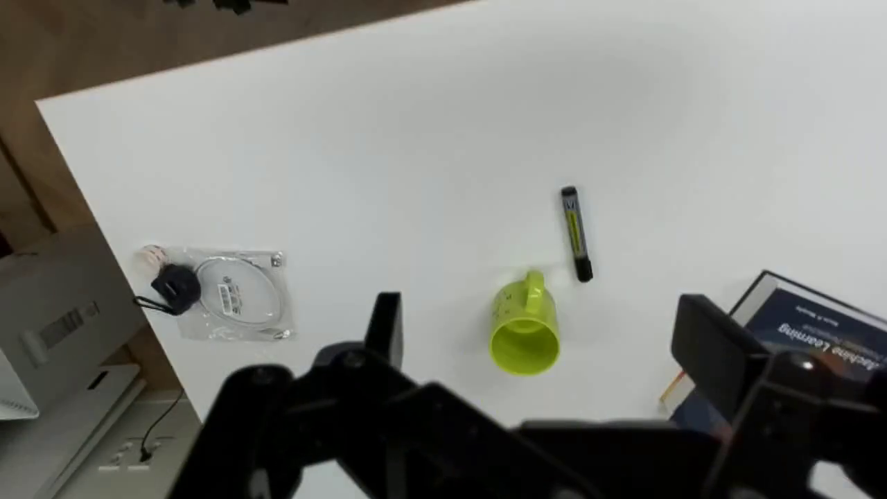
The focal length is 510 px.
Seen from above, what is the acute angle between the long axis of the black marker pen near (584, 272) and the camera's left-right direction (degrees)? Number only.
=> 74
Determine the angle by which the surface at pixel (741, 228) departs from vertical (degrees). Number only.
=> 90
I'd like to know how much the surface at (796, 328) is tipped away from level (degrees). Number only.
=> 1
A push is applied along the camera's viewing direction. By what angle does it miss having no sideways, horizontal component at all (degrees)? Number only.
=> 26
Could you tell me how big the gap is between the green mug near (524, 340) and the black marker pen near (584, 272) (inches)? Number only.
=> 1.6
